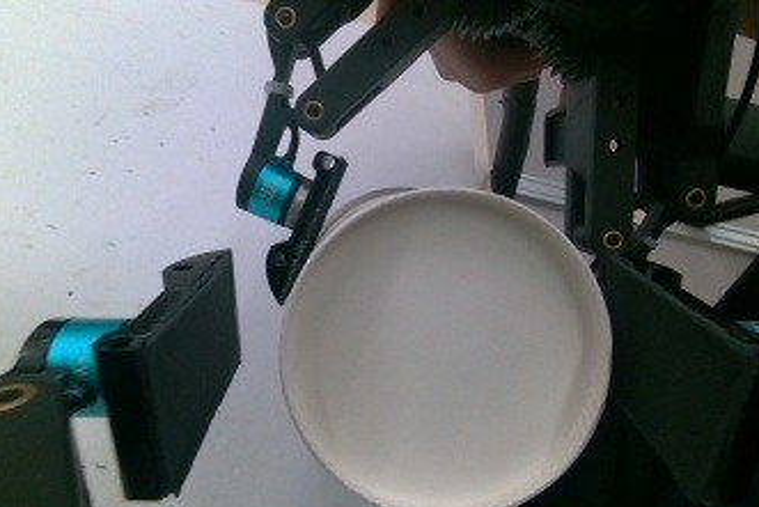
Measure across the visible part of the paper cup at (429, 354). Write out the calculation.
Real size ≈ 5.5 cm
Edge pixels: (280, 354), (608, 354)
Size in pixels = 608 − 280 = 328 px
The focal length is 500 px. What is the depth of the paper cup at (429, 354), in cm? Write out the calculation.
Distance from the camera = focal length × real size / size in pixels = 500 × 5.5 / 328 = 8.4 cm
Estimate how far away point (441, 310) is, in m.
0.08
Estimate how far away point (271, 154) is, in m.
0.13
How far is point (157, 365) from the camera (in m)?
0.07
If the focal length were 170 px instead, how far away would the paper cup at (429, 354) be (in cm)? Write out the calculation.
Distance from the camera = focal length × real size / size in pixels = 170 × 5.5 / 328 = 2.9 cm
